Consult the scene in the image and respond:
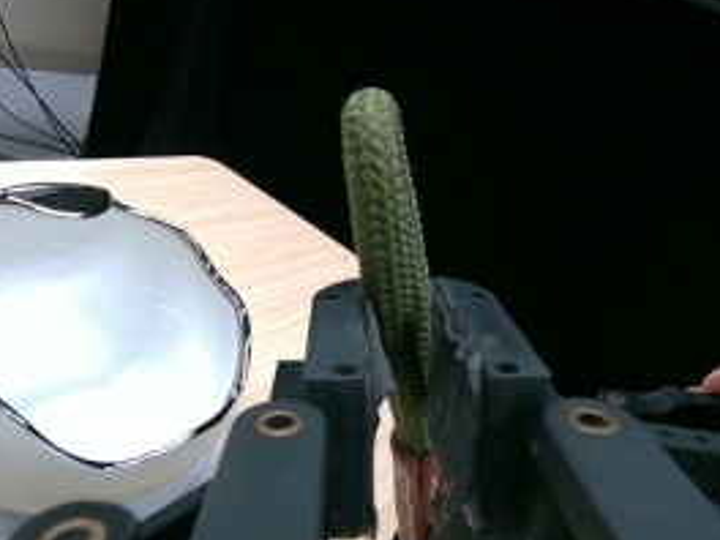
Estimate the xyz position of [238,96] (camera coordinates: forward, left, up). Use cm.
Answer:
(132.6, 27.1, 38.6)

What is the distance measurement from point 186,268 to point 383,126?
0.200 meters

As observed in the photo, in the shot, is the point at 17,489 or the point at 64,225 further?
the point at 64,225

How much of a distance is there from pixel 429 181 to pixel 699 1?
479 millimetres

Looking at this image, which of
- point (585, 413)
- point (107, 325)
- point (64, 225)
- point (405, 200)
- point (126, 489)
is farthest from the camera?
point (107, 325)

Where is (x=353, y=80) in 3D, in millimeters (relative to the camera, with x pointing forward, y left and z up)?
(1149, 14, 364)

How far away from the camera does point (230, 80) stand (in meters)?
1.329

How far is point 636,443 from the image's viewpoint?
0.067m

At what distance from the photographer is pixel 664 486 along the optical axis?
6.0 centimetres

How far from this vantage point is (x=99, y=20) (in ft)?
5.593

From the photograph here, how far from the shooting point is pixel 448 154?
1059 millimetres

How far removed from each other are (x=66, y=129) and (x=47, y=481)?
5.922 ft

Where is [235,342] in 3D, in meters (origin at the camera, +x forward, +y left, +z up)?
(0.257, 0.054, -0.032)

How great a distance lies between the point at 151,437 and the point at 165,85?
124.6 centimetres

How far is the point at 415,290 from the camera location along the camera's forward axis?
108mm

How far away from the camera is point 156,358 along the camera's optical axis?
0.941ft

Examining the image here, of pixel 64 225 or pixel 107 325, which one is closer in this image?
pixel 64 225

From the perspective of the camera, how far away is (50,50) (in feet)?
5.375

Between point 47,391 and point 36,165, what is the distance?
31.9 centimetres

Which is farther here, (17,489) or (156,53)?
(156,53)

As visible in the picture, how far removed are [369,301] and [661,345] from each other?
37.32 inches

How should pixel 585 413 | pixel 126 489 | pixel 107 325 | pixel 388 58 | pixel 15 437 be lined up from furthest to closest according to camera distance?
1. pixel 388 58
2. pixel 107 325
3. pixel 126 489
4. pixel 15 437
5. pixel 585 413

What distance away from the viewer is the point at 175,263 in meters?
0.277
